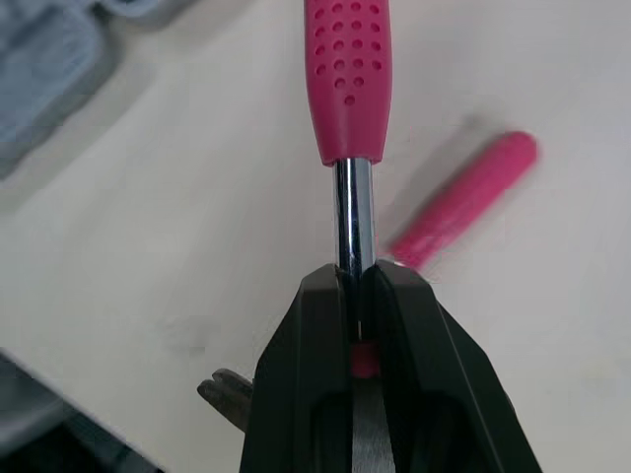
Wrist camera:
Which is at a greater distance from the camera, the spot at <450, 336> or the hammer located at <354, 222>?
Answer: the hammer located at <354, 222>
Compare the spot at <471, 247> with the spot at <366, 17>: which one is closer to the camera?
Answer: the spot at <366, 17>
The spot at <336, 167> or the spot at <68, 183>, farther from camera?
Answer: the spot at <68, 183>
